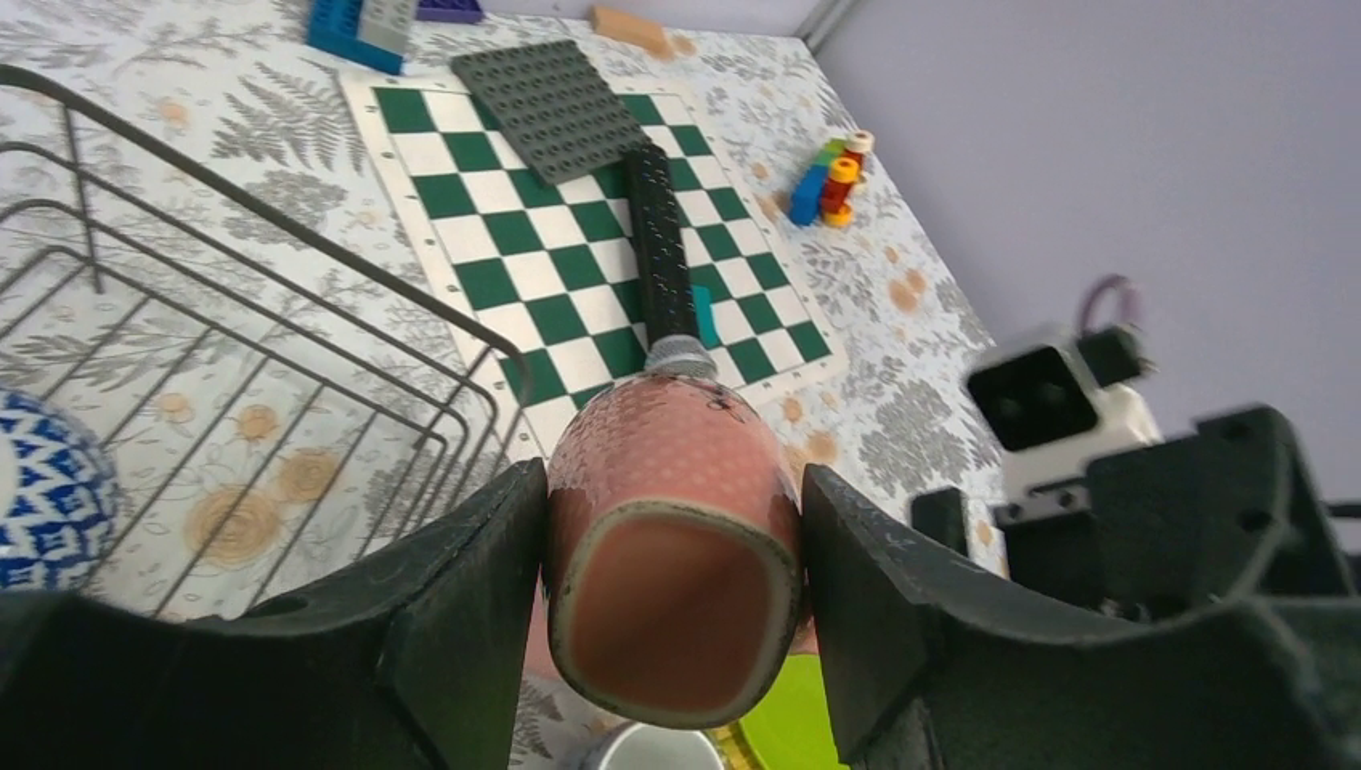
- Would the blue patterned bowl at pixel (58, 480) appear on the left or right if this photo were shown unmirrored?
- Left
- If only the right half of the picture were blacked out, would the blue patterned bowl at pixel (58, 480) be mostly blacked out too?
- No
